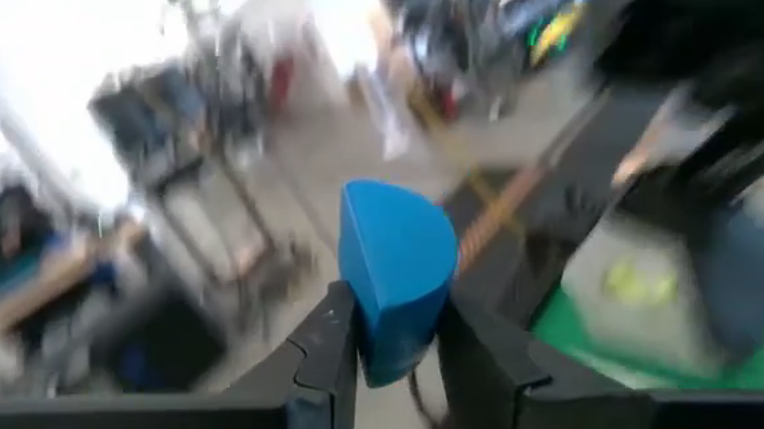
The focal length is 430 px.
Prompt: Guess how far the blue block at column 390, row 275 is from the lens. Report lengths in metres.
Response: 0.082

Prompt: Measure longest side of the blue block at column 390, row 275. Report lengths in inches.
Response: 1.7

